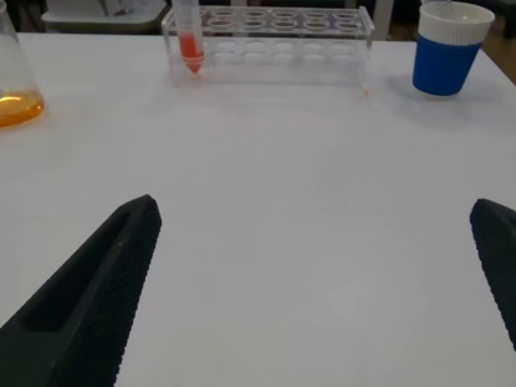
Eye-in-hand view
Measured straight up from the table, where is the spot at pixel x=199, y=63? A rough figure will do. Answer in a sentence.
It's 1 in up.
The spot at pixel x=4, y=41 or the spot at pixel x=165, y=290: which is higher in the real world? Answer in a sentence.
The spot at pixel x=4, y=41 is higher.
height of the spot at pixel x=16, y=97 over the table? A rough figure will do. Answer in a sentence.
Its height is 1 in.
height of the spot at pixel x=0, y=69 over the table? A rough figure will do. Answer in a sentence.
It's 2 in up.
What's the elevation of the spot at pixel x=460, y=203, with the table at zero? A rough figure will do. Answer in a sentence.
It's 0 in up.
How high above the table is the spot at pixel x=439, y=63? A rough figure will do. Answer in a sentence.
It's 2 in up.
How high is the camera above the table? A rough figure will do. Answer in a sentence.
The camera is at 9 in.
